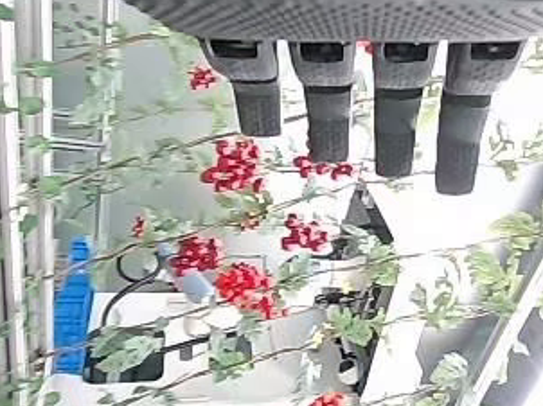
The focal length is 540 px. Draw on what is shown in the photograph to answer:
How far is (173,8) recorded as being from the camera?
0.251 ft

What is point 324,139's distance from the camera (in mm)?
165

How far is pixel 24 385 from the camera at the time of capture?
3.484ft

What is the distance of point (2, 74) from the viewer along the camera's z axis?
738mm

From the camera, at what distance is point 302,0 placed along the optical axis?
7.1cm
